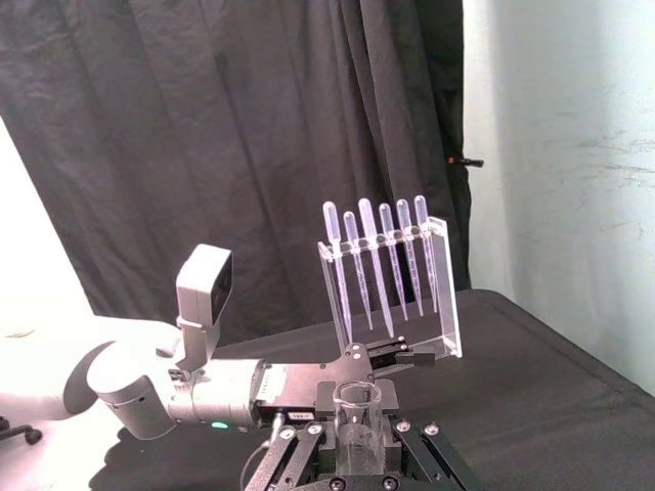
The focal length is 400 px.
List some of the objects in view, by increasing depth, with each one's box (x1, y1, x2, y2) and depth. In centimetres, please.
1. plastic transfer pipette: [323, 202, 352, 343], 47.5 cm
2. plastic transfer pipette: [344, 211, 373, 330], 49.1 cm
3. plastic transfer pipette: [358, 198, 394, 338], 49.2 cm
4. plastic transfer pipette: [379, 204, 408, 320], 49.8 cm
5. plastic transfer pipette: [414, 195, 437, 313], 50.1 cm
6. plastic transfer pipette: [397, 199, 424, 316], 50.4 cm
7. clear acrylic rack: [317, 217, 463, 359], 61.7 cm
8. black curtain: [0, 0, 470, 342], 113.8 cm

